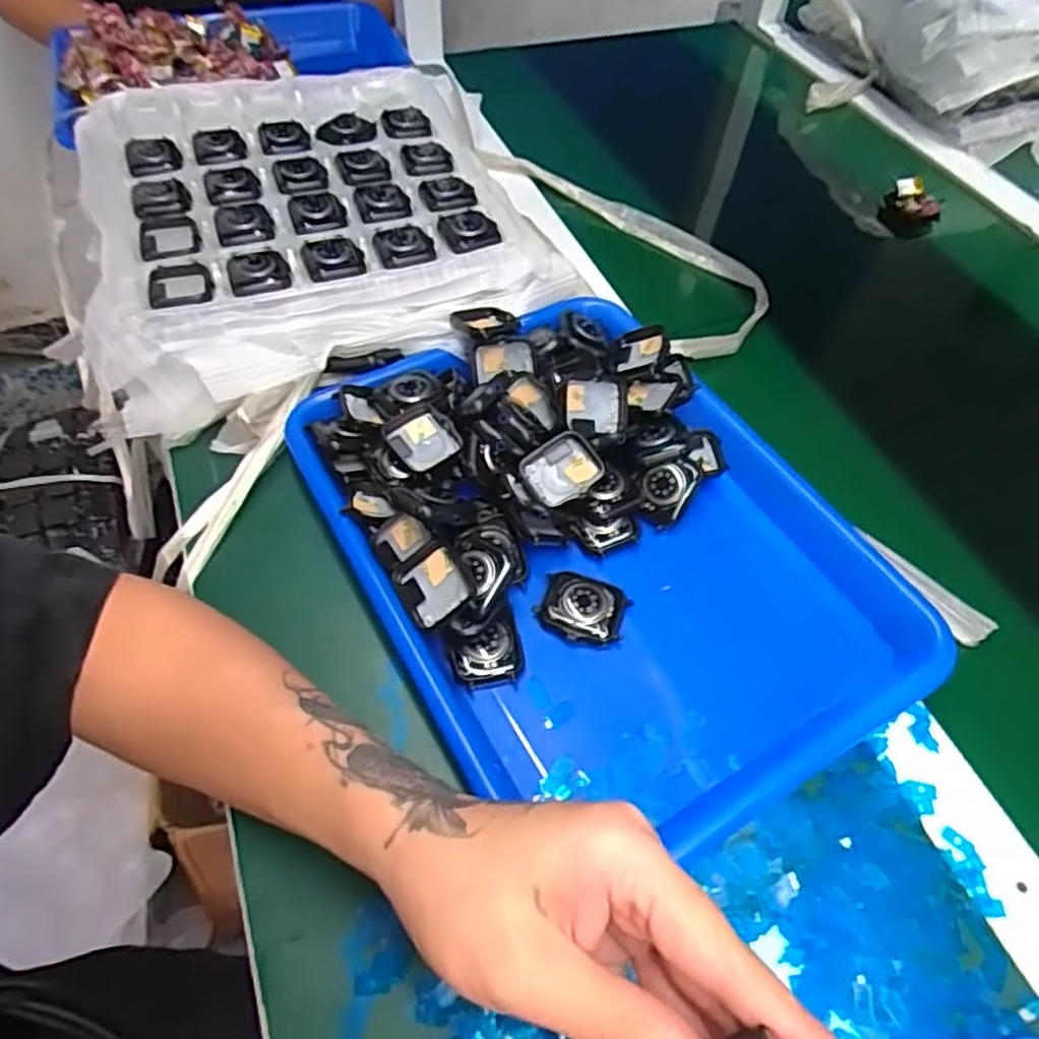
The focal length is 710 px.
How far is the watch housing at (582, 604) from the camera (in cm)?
38.7
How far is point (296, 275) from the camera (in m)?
0.53
